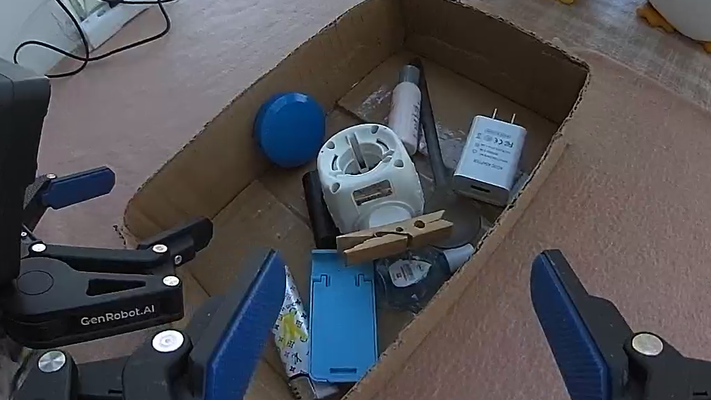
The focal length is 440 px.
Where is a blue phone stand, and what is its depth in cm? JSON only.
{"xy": [343, 315], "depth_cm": 22.1}
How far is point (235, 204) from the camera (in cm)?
28.3
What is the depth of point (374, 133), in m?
0.255
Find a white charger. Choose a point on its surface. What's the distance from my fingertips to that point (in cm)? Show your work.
Where the fingertips would meet: pixel (409, 260), depth ≈ 12.9 cm
White charger: pixel (489, 157), depth ≈ 25.6 cm
Forward = object depth − fingertip depth = 25.6 − 12.9 = 12.7 cm
Right of the fingertips ≈ 4.9 cm
Down from the fingertips ≈ -2.7 cm
Total distance = √(forward² + right² + down²) = √(12.7² + 4.9² + (-2.7)²) = 13.9 cm
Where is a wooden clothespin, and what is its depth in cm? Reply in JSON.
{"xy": [396, 235], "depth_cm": 21.8}
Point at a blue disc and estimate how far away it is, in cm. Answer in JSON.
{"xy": [290, 128], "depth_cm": 28.0}
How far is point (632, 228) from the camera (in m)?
0.249
